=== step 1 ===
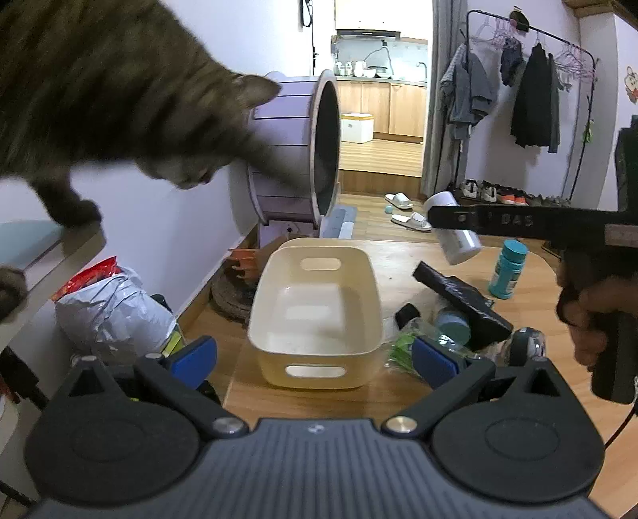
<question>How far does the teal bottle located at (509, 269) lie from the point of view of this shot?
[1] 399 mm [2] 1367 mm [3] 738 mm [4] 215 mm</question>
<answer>[1] 399 mm</answer>
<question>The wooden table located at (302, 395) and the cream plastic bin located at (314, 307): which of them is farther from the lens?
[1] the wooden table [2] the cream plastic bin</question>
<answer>[2] the cream plastic bin</answer>
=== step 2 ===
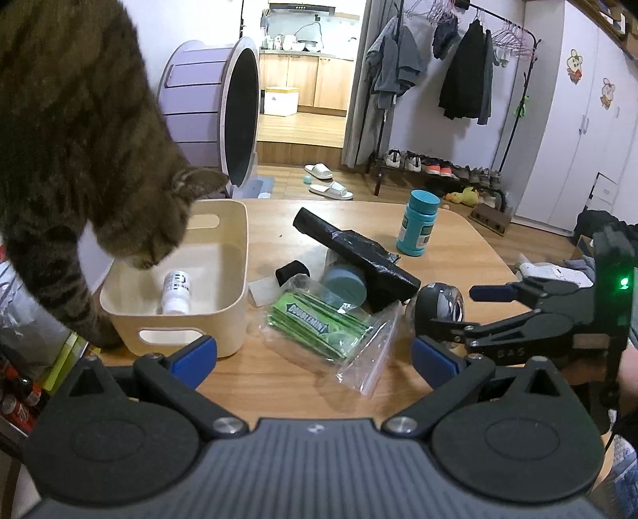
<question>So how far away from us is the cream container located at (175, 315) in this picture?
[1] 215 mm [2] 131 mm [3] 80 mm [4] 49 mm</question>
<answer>[1] 215 mm</answer>
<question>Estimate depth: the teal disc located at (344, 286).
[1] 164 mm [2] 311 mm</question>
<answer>[2] 311 mm</answer>
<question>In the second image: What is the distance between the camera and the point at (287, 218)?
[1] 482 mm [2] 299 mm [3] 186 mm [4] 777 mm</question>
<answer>[1] 482 mm</answer>
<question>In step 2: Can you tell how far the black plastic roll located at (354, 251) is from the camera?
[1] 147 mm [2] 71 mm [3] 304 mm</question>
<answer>[3] 304 mm</answer>
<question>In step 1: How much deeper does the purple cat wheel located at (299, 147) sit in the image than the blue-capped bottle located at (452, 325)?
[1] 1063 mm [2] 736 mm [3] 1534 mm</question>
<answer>[2] 736 mm</answer>
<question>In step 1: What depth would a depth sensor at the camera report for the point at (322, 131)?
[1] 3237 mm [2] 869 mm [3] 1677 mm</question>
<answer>[3] 1677 mm</answer>
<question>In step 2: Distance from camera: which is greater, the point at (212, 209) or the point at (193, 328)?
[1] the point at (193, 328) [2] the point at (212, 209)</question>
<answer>[2] the point at (212, 209)</answer>
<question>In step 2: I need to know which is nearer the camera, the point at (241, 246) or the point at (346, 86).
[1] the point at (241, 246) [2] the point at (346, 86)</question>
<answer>[1] the point at (241, 246)</answer>
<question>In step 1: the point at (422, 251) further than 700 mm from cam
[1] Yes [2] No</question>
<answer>[2] No</answer>
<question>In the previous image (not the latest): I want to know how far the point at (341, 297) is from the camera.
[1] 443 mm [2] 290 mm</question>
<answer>[1] 443 mm</answer>
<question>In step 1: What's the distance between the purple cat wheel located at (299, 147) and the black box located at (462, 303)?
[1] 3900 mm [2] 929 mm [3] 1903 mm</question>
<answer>[2] 929 mm</answer>
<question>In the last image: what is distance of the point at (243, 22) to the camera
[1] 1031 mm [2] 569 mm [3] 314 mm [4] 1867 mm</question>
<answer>[4] 1867 mm</answer>
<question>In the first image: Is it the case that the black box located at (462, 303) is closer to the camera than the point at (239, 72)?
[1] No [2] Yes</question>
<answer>[2] Yes</answer>
